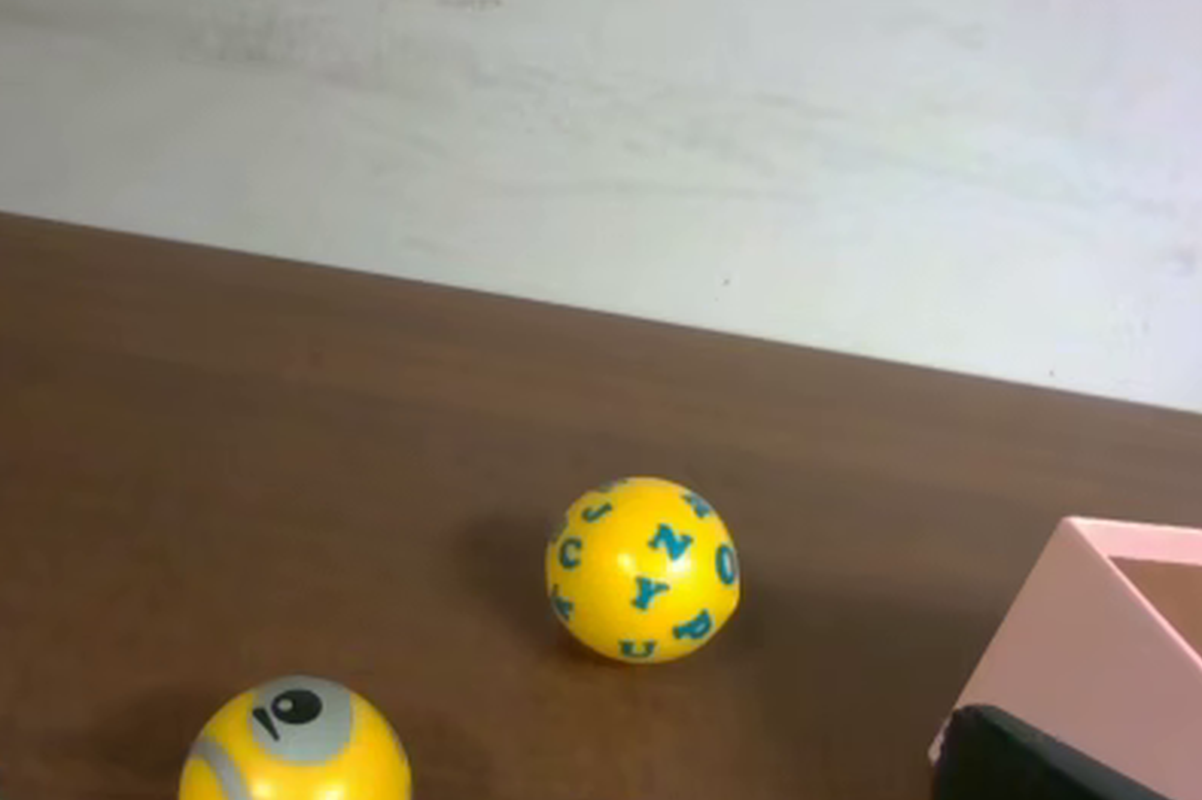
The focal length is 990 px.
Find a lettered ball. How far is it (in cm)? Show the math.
Position in the image: (643, 570)
Edge pixels: (546, 570), (737, 570)
Size in the image = 737 - 546 = 191 px
Physical size ≈ 6.4 cm
Distance = focal length * physical size / size in the image = 990 * 6.4 / 191 = 33.2 cm
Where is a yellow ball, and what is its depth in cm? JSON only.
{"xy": [299, 768], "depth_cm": 22.8}
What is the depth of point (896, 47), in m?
0.543
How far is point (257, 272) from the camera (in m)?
0.596
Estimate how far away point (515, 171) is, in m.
0.587
